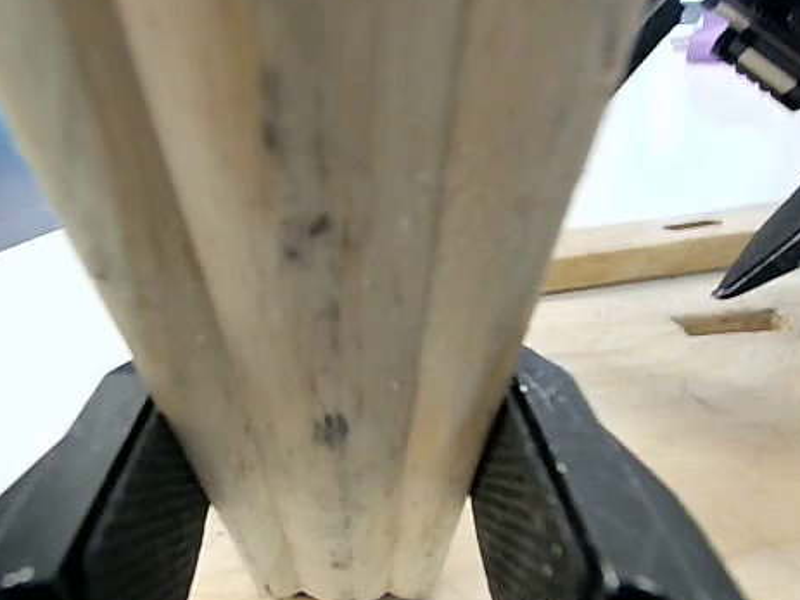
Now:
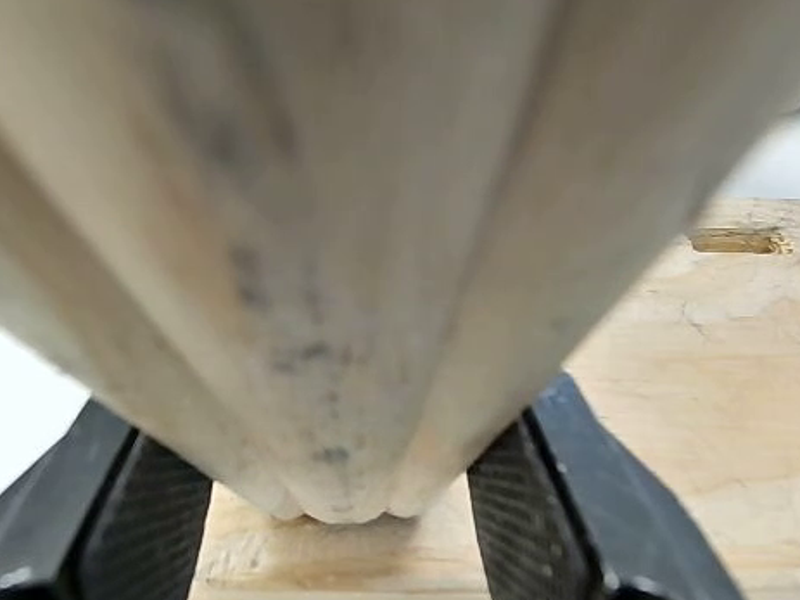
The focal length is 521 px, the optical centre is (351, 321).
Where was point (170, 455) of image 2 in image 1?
on the gripper
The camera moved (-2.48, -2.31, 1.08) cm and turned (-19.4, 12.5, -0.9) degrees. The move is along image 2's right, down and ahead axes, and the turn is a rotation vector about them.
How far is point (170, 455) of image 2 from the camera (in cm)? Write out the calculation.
Match in image 1: it moves with the camera, so can't triangulate
Estimated depth ~ 6.7 cm
